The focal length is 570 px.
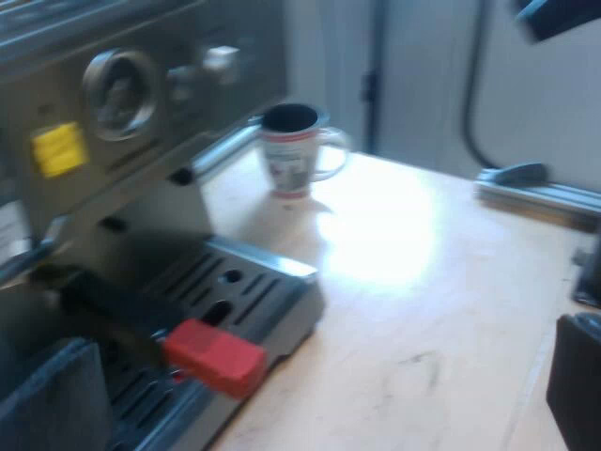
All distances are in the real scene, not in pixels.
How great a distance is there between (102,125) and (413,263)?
1.319 feet

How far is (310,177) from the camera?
2.327 ft

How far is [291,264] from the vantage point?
533 mm

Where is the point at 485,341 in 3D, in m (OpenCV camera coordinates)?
(0.160, 0.092, 0.517)

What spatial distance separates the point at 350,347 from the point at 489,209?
0.911 ft

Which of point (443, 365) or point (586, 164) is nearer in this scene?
point (443, 365)

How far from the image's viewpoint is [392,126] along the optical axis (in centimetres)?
157.8

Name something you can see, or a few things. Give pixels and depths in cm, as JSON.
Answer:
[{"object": "yellow sticker", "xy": [57, 148], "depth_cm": 25.6}, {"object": "round gauge", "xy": [121, 92], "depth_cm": 28.1}, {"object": "white mug", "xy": [293, 150], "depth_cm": 66.4}, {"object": "espresso machine", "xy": [141, 85], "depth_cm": 29.0}, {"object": "metal rail", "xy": [540, 193], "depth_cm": 67.0}, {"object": "knob", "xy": [218, 64], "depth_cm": 32.9}]

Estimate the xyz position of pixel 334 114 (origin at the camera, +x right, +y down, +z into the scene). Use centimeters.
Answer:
(6.9, -32.5, 147.0)

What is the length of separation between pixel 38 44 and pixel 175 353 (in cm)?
14.7

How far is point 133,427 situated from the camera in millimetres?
393

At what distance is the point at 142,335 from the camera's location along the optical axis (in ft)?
0.899

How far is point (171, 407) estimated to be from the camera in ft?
1.331

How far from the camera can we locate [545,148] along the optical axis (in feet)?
4.853

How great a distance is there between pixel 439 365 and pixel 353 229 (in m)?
0.213

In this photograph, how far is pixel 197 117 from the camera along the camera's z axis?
336mm

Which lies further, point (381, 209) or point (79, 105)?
point (381, 209)

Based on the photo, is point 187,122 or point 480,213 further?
point 480,213
